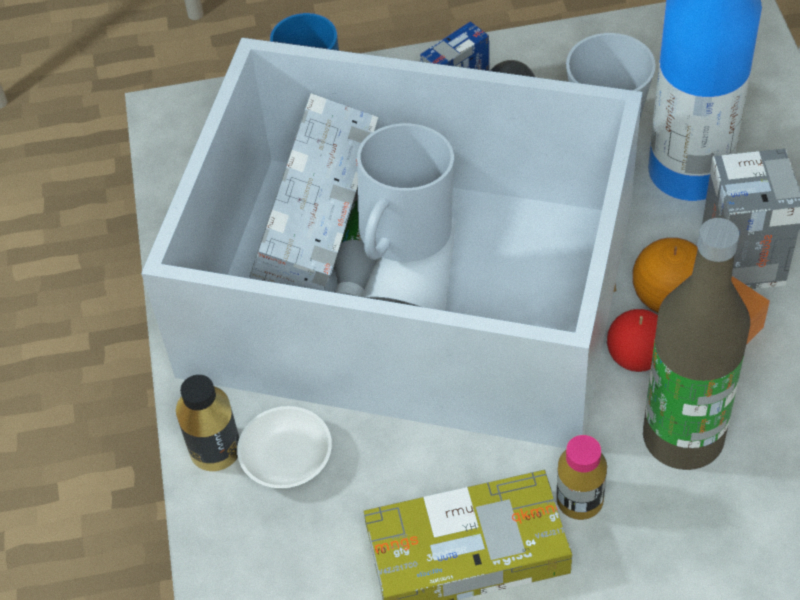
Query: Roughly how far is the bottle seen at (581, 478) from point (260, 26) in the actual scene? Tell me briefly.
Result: Approximately 157 centimeters.
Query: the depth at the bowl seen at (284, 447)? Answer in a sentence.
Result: It's roughly 144 centimeters from the lens.
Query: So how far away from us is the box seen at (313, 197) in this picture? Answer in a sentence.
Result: The depth is 146 centimeters.
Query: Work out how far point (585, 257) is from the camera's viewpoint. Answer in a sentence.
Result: It's 155 centimeters away.
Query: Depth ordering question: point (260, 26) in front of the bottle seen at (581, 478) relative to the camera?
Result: no
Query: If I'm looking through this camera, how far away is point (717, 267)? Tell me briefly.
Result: 120 centimeters.
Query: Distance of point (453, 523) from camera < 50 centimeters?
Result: no
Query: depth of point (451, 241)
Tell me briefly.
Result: 149 centimeters or so.
